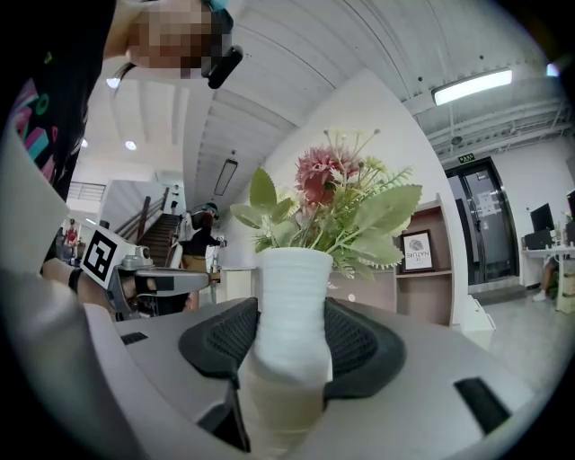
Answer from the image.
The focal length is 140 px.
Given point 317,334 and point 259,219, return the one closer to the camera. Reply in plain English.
Point 317,334, it seems.
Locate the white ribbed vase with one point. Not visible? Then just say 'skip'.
289,310
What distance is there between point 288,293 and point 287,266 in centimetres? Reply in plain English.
1.8 centimeters or so.
